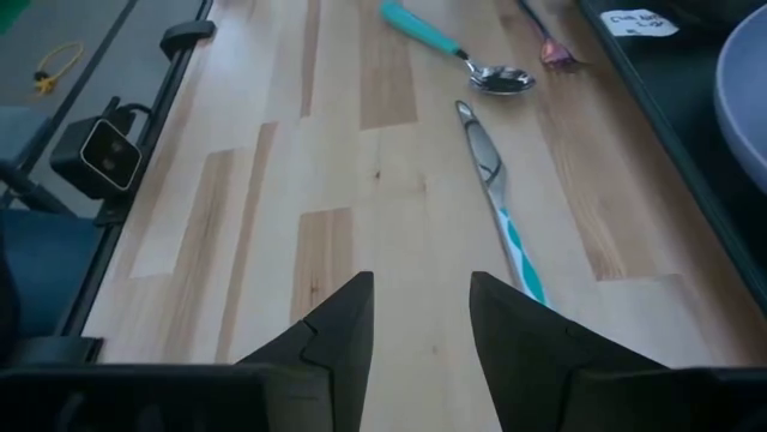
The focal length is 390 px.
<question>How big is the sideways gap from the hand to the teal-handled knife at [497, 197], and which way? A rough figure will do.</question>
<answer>About 6 centimetres to the right, I think.</answer>
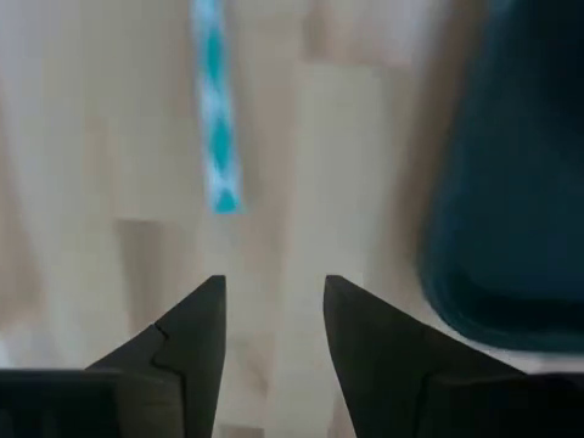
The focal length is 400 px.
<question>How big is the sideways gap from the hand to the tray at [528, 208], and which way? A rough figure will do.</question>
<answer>About 12 centimetres to the right, I think.</answer>
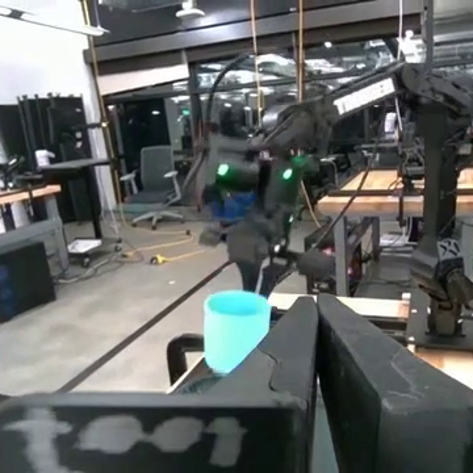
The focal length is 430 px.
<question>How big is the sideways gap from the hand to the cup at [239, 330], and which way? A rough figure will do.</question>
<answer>About 6 centimetres to the left, I think.</answer>
